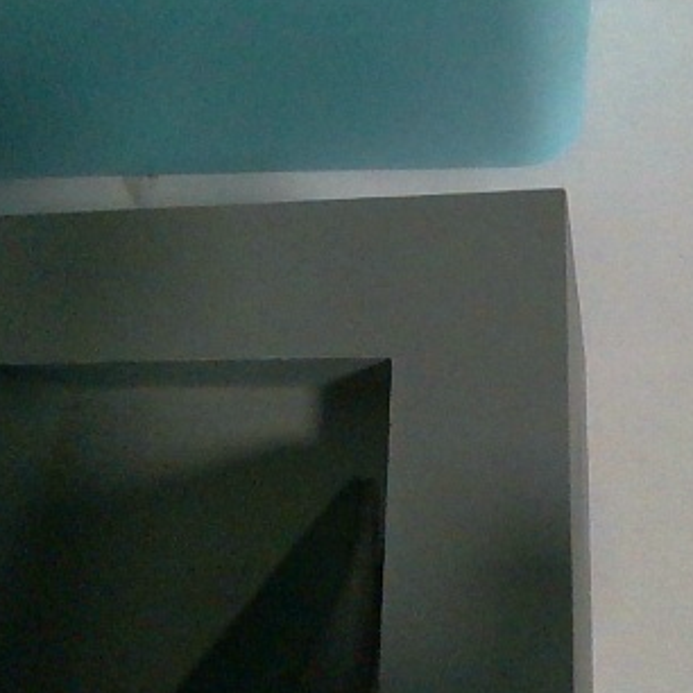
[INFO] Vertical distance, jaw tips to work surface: 0.079 m.
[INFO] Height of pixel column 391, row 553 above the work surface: 0.087 m.
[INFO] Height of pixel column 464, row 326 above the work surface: 0.085 m.
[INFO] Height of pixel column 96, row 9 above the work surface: 0.071 m.
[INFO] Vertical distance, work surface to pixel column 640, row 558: 0.000 m.
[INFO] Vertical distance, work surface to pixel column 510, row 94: 0.036 m.
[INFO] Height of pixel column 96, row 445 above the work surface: 0.077 m.
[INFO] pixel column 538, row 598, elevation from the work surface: 0.086 m.
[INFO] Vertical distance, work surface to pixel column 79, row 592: 0.076 m.
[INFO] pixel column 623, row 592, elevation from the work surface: 0.000 m.
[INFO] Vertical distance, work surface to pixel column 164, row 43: 0.060 m.
